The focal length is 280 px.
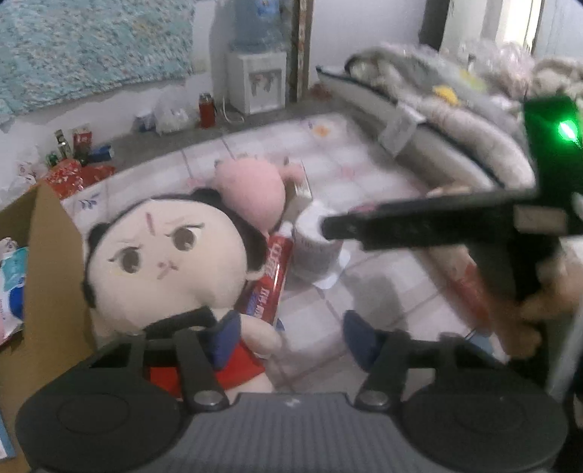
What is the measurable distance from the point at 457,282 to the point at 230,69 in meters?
1.652

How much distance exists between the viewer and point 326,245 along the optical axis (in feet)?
0.845

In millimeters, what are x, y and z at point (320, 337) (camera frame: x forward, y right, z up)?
(253, 27, -94)

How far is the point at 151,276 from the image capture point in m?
0.182

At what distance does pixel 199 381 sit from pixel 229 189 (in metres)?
0.244

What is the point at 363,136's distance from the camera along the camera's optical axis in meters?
0.497

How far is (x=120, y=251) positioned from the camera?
185mm

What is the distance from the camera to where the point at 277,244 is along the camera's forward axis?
0.906 feet

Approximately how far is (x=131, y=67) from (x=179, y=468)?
1.734m

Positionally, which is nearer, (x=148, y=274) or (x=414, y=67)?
(x=148, y=274)

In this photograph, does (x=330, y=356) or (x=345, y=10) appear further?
(x=345, y=10)

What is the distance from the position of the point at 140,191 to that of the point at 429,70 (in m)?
0.550

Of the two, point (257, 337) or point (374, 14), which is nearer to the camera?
point (257, 337)

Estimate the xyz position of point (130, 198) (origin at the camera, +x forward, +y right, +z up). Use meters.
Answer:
(0.380, -0.246, 0.061)

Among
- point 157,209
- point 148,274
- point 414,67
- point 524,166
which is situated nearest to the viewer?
point 148,274

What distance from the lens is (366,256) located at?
316 millimetres

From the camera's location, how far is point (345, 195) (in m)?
0.387

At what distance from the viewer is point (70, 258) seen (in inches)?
10.91

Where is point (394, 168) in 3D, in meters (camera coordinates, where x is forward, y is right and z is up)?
(0.438, 0.171, 0.114)

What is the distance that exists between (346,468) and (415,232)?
0.366 ft

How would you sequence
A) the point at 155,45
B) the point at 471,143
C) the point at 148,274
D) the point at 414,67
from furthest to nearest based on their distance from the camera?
the point at 155,45, the point at 414,67, the point at 471,143, the point at 148,274

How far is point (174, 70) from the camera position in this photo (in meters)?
1.325

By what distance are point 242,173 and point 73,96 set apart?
156.2 centimetres
